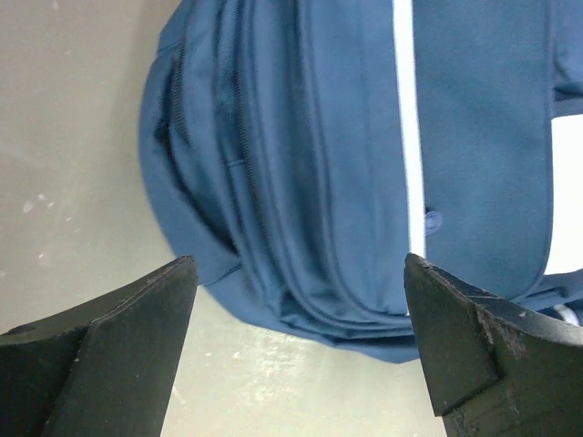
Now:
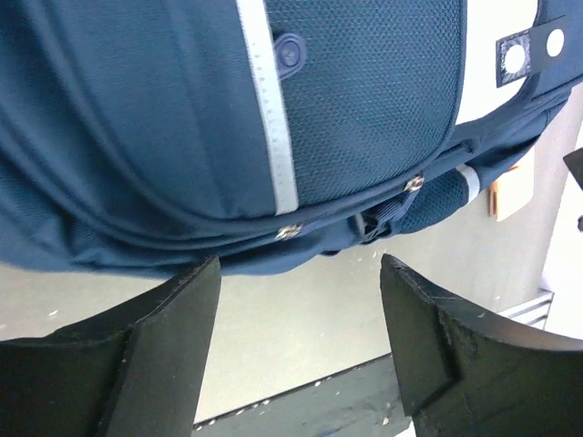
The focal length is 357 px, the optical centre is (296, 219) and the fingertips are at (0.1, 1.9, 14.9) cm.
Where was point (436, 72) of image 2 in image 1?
[529, 238]
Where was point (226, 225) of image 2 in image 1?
[375, 315]
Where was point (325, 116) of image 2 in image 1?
[450, 259]
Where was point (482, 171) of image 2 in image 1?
[580, 314]
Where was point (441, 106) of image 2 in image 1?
[532, 260]
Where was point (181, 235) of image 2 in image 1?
[345, 317]
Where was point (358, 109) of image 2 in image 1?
[472, 257]
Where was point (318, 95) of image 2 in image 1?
[447, 246]
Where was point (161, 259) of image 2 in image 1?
[327, 329]
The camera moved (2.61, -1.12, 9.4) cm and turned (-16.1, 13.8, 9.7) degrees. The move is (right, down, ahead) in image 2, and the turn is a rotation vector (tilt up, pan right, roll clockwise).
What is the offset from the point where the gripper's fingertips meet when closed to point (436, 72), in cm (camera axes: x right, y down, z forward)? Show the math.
Same point in image 1: (529, 238)
Lens distortion: small
Corrected for the turn = (529, 238) rotated by (16.1, -13.8, -9.7) degrees = (419, 110)
Shift in y = 110 - 72 = 38 px
Pixels from centre = 110 - 219 = -109 px
Depth = (focal length × move down - pixels from centre × move ahead) / shift = (357 × (-1.12) - (-109) × 9.4) / 38 = (-399.84 - (-1024.6)) / 38 = 624.76 / 38 = 16.4 cm
Right of the camera = (x - centre x) × depth / focal length = (436 - 296) × 16.4 / 357 = 6.4 cm
Down from the camera = (y - centre y) × depth / focal length = (72 - 219) × 16.4 / 357 = -6.8 cm
Offset = (right, down, depth) - fingertips = (6.4, -6.8, 16.4) - (0.1, 1.9, 14.9) = (6.3, -8.7, 1.5) cm
If I closed now, would that point be between the fingertips? no
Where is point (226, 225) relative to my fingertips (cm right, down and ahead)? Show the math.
Same point in image 1: (375, 315)
Lens distortion: small
Corrected for the turn = (375, 315) rotated by (16.1, -13.8, -9.7) degrees = (292, 205)
Shift in x = 292 - 226 = 66 px
Pixels from centre = 292 - 296 = -4 px
Depth = (focal length × move right - pixels from centre × move ahead) / shift = (357 × 2.61 - (-4) × 9.4) / 66 = (931.77 - (-37.6)) / 66 = 969.37 / 66 = 14.7 cm
Right of the camera = (x - centre x) × depth / focal length = (226 - 296) × 14.7 / 357 = -2.9 cm
Down from the camera = (y - centre y) × depth / focal length = (225 - 219) × 14.7 / 357 = 0.2 cm
Offset = (right, down, depth) - fingertips = (-2.9, 0.2, 14.7) - (0.1, 1.9, 14.9) = (-3.0, -1.7, -0.2) cm
If I closed now, would that point be between the fingertips? maybe
